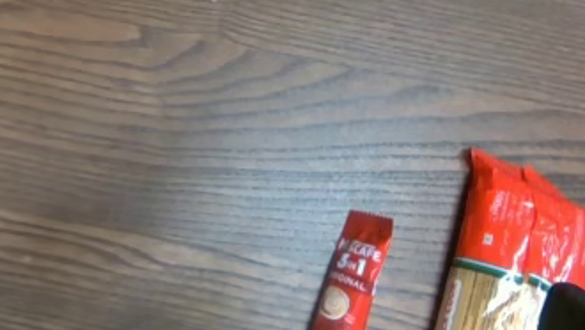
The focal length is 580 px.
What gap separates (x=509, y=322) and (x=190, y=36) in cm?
23.6

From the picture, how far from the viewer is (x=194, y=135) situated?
33.7 cm

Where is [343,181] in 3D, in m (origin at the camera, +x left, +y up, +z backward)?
(-0.029, -0.009, -0.348)

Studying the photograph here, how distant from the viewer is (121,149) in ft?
1.08

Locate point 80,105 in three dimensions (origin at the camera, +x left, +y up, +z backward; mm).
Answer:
(126, 35, -328)

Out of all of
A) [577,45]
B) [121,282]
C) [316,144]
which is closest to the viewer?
[121,282]

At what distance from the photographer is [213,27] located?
1.138 ft

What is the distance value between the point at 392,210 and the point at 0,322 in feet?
0.75

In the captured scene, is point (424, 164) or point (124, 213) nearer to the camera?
point (124, 213)

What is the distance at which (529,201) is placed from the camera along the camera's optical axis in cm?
33.5

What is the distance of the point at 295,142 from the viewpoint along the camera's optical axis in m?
0.35

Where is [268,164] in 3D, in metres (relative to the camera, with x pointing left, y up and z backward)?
(0.015, 0.001, -0.342)

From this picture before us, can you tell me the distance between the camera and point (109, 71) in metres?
0.33

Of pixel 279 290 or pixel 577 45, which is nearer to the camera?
pixel 279 290

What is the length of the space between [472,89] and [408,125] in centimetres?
4.8

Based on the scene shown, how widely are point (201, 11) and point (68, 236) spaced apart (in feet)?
0.51

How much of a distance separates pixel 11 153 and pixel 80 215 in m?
0.06

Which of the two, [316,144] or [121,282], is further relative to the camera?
[316,144]

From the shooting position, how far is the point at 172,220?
0.33 meters

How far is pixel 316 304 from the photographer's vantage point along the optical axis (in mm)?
337

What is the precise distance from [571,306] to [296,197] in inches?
10.09

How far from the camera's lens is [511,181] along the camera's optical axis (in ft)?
1.11

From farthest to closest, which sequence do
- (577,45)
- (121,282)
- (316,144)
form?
(577,45)
(316,144)
(121,282)
